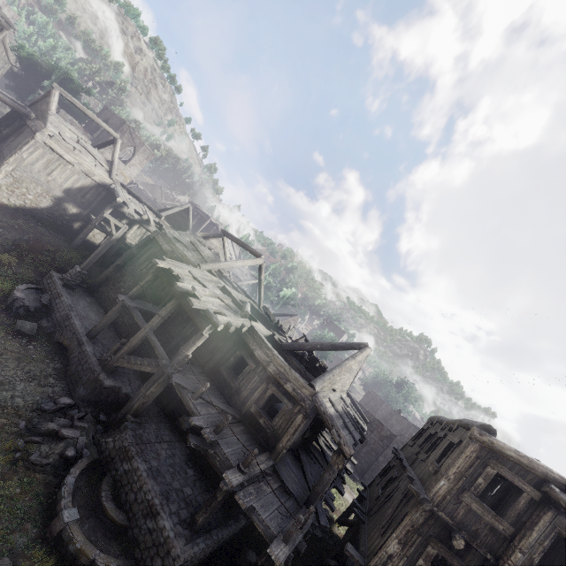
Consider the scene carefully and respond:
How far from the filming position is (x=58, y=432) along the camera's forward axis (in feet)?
32.1

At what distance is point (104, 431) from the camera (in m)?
11.0

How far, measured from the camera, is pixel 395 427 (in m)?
45.0

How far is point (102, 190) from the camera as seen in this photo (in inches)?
870

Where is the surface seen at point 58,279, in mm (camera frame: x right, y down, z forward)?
(-12725, -176, 16062)

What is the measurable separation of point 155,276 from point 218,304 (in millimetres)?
3701

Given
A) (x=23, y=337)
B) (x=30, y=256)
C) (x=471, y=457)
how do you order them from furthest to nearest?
(x=30, y=256) > (x=23, y=337) > (x=471, y=457)

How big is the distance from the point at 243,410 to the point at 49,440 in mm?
6742

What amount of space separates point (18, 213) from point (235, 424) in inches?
801

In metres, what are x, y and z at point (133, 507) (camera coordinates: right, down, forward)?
(-4.69, 7.06, 8.91)

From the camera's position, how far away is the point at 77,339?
1312 centimetres

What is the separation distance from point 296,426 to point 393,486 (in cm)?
518

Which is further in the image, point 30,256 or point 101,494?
point 30,256

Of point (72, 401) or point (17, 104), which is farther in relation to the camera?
point (17, 104)

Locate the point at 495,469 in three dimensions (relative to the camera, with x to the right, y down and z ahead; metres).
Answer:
(6.26, 5.48, 8.34)

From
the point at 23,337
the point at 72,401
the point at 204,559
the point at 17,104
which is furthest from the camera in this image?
the point at 17,104

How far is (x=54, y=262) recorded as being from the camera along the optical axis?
62.6 feet

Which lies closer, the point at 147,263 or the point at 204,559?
the point at 204,559

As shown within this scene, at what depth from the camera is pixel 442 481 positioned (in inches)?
337

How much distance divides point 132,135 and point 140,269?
101 feet

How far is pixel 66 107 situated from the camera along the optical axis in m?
37.4

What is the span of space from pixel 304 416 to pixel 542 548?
23.7 feet

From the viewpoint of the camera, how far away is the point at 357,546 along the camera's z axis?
11148 millimetres
